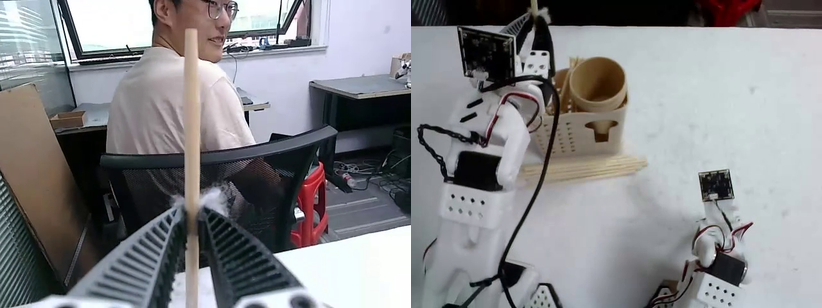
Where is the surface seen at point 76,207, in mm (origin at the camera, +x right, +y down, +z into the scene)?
(-634, 259, 1429)

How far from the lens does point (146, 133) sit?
64.6 cm

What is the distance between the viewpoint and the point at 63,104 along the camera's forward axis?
1.70 meters

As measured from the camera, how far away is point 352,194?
79.14 inches

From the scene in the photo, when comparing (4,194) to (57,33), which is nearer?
(4,194)

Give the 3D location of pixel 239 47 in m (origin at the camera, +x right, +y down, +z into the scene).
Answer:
(0.253, -0.797, 2.161)

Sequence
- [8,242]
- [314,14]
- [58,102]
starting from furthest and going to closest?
[314,14], [58,102], [8,242]

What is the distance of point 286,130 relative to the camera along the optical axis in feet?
7.74

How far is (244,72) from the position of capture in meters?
2.15

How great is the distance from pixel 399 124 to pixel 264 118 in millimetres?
1067

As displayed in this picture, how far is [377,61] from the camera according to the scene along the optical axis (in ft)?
7.34

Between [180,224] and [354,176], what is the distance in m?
2.41

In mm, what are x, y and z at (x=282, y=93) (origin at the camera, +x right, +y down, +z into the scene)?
(595, -476, 2243)

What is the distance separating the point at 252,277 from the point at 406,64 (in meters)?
2.31

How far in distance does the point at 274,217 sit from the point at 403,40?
87.07 inches

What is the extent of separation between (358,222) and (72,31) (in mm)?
2104

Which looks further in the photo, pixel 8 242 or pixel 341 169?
pixel 341 169

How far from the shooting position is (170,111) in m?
0.63

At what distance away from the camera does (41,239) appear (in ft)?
3.45

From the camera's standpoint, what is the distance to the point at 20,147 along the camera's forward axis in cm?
103.0

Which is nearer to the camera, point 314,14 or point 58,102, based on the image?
point 58,102

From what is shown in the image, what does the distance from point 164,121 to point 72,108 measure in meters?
1.44

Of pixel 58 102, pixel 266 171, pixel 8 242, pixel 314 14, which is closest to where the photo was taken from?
pixel 266 171
